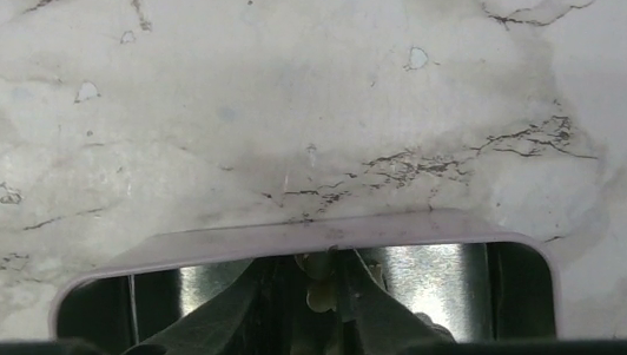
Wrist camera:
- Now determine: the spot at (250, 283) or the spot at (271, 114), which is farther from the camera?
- The spot at (271, 114) is farther.
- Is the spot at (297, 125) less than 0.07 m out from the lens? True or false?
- false
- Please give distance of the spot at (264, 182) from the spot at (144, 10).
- approx 0.064 m
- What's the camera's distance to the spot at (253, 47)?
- Around 0.160 m.
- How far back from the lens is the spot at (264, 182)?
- Roughly 0.162 m.
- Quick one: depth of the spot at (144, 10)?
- It's 0.160 m away.
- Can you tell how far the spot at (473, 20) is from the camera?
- That's 0.158 m.
